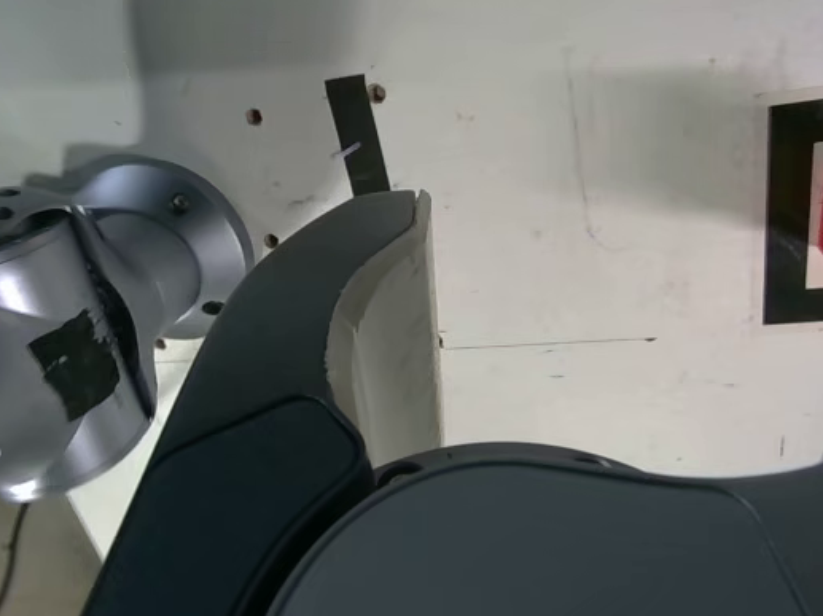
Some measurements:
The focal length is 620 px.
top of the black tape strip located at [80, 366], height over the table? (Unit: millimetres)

116 mm.

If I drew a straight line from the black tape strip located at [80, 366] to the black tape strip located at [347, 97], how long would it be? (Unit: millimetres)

165 mm.

